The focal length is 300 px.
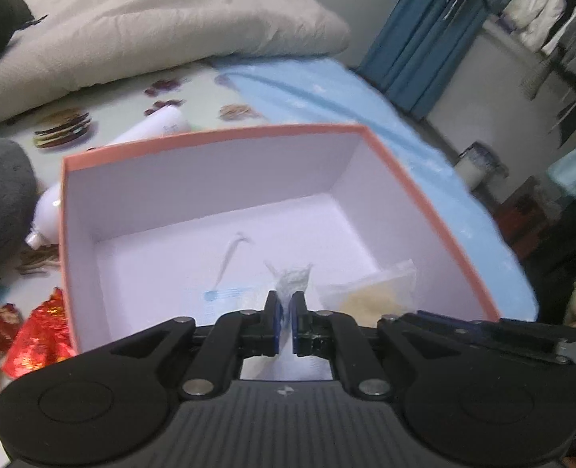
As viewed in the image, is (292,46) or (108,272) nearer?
(108,272)

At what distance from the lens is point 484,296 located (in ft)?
0.737

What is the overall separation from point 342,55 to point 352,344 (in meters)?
2.175

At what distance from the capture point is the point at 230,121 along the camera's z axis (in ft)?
1.366

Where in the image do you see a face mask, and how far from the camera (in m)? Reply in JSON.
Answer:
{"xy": [224, 295], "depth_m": 0.276}

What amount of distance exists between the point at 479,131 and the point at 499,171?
1.042 feet

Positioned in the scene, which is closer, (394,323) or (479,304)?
(394,323)

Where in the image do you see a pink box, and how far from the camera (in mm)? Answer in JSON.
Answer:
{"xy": [216, 138], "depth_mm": 227}

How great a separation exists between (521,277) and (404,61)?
1789mm

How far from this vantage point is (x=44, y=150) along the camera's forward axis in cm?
28.4

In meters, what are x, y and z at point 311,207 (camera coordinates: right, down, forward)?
(0.029, -0.033, 0.369)

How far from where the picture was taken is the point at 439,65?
154.7cm

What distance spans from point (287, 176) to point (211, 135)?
0.114m

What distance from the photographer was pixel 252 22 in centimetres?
45.3

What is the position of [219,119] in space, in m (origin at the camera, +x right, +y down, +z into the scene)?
(-0.101, -0.170, 0.413)

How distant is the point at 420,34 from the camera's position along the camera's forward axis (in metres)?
1.513

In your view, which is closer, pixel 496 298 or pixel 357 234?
pixel 357 234

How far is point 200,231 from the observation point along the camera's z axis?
30.3cm

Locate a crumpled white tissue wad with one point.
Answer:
(293, 277)

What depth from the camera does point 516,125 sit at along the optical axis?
1400mm

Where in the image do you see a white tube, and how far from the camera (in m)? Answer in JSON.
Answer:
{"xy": [156, 125], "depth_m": 0.293}
